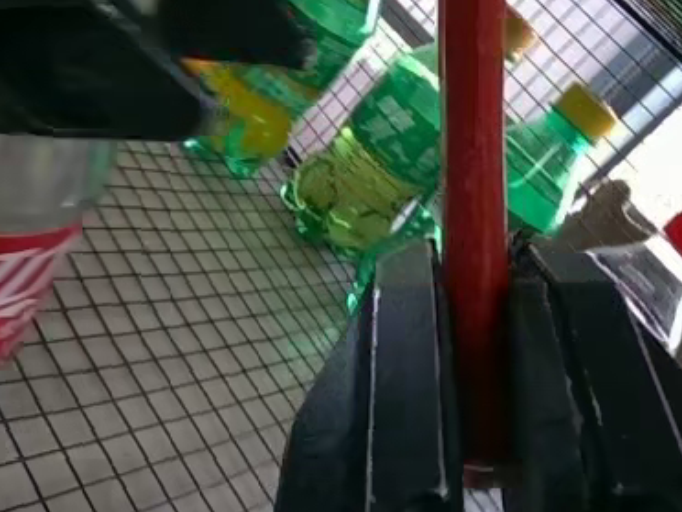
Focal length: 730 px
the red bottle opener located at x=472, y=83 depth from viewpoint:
77 millimetres.
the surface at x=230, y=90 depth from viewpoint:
352 millimetres.
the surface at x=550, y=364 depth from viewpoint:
69 millimetres.
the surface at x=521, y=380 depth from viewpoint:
68 millimetres.
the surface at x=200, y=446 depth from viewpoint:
249 millimetres.
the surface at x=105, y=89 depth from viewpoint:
82 millimetres.
